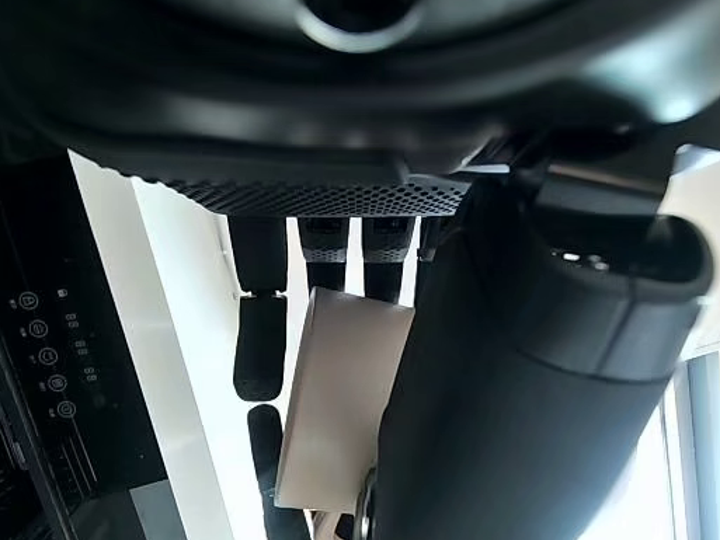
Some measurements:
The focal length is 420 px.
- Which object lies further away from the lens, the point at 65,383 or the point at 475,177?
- The point at 65,383.
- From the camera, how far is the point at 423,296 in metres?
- 0.076 meters.
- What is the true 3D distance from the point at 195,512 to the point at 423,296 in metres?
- 0.403 meters.
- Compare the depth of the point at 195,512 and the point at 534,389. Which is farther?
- The point at 195,512.
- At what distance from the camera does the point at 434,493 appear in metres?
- 0.075 meters.
